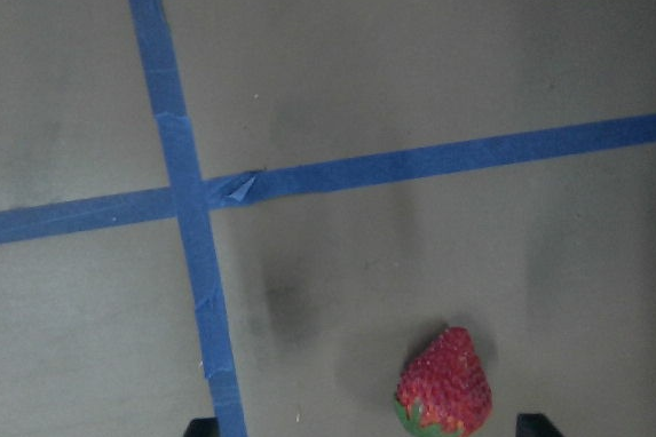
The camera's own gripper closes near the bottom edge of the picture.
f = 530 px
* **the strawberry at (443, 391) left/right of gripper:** right
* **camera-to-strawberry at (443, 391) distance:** 17.2 centimetres
